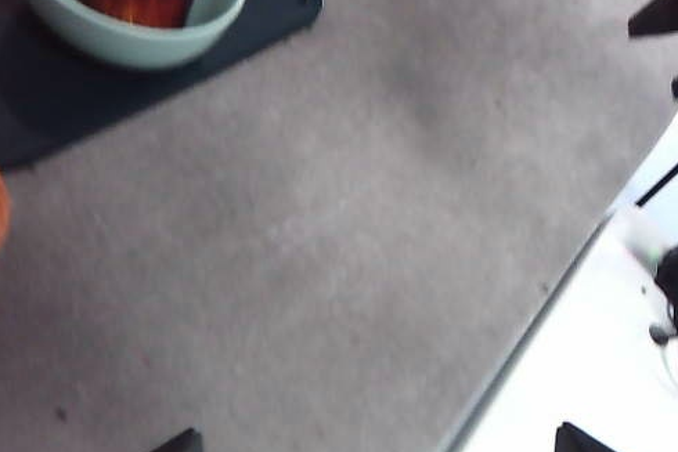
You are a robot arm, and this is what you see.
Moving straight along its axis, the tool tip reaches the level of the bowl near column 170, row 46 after 9 in.
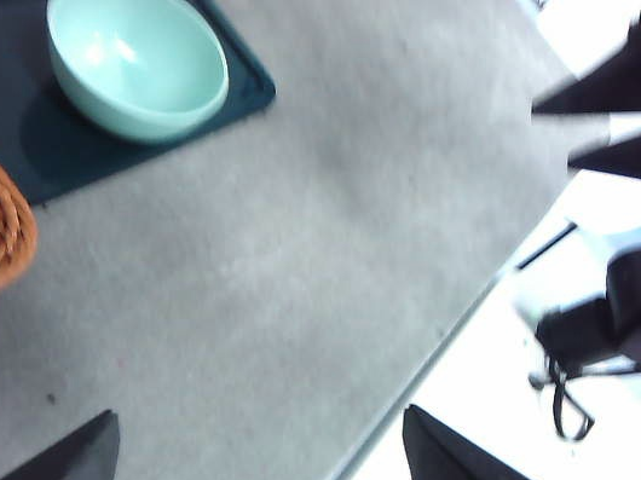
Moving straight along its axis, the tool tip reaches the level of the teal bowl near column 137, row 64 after 14 in.
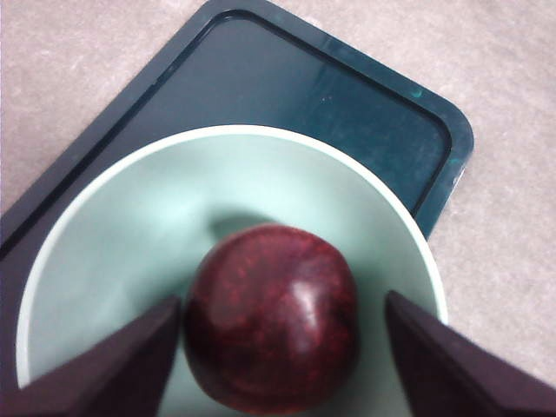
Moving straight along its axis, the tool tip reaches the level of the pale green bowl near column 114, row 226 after 1 in.
